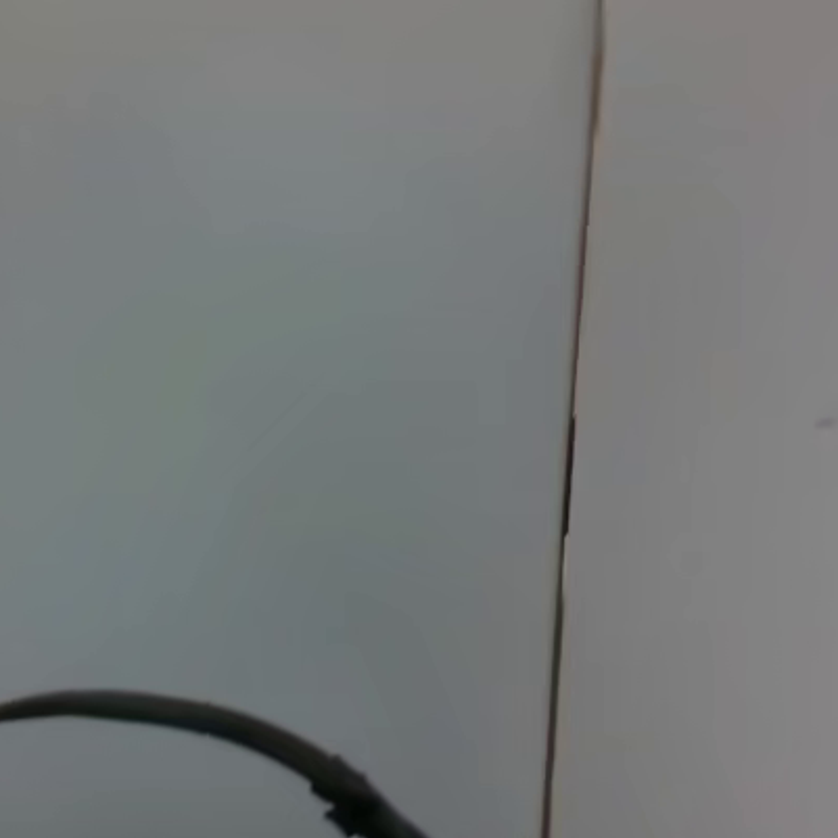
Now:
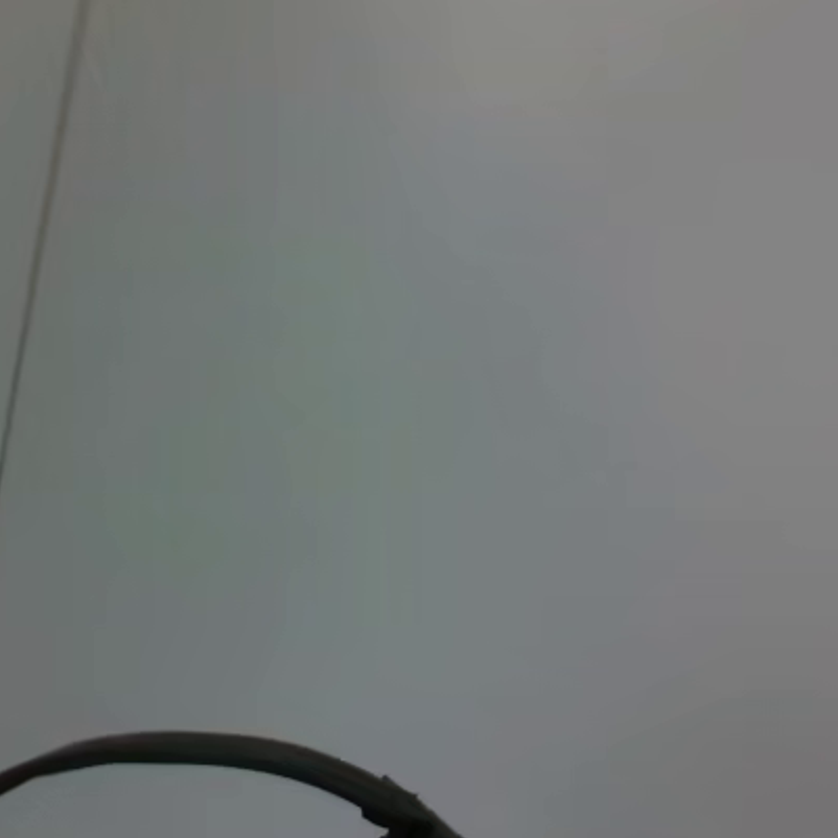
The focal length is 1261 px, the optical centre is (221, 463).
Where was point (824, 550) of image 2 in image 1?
[372, 282]
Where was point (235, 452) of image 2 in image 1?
out of view
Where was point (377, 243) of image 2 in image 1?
out of view
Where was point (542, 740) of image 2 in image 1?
[164, 473]
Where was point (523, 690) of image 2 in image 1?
[146, 433]
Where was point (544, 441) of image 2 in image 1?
[148, 213]
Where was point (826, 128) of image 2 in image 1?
out of view
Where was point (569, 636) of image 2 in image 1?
[180, 381]
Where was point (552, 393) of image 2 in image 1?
[152, 169]
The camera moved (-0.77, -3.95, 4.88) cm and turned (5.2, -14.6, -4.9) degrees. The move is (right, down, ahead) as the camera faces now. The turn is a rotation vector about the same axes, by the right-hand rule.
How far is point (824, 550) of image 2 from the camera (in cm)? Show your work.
Match in image 1: (372, 282)
Lens distortion: small
With the camera's turn undone = (372, 282) rotated by (-5.2, 14.6, 4.9) degrees = (724, 418)
Shift in y = 418 − 550 = -132 px
Pixels from centre = 418 − 463 = -45 px
Depth = (focal length × move down − pixels from centre × move ahead) ÷ shift = (1261 × (-3.95) − (-45) × 4.88) ÷ (-132) = (-4980.95 − (-219.6)) ÷ (-132) = -4761.35 ÷ (-132) = 36.1 cm
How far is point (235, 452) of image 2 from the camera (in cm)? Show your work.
Match in image 1: out of view, so can't triangulate
Depth by eye ≈ 48.6 cm
